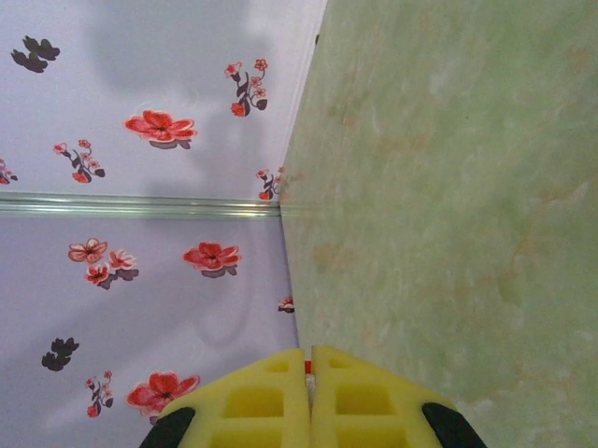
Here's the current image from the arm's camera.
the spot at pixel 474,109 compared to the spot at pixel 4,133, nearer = the spot at pixel 474,109
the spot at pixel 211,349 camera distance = 666 mm
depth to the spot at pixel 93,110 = 597 mm
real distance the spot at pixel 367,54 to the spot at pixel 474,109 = 186 mm
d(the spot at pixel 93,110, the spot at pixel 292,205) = 370 mm
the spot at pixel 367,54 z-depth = 377 mm
